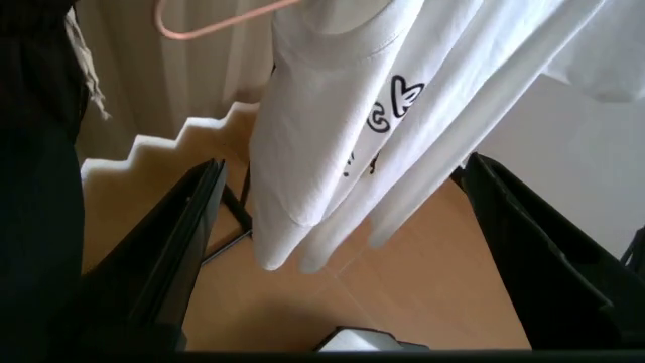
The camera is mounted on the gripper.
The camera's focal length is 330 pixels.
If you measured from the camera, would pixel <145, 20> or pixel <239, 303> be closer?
Pixel <145, 20>.
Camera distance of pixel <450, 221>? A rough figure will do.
1401 mm.
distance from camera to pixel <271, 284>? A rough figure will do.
1091 mm.
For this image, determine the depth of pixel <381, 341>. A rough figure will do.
880 mm.
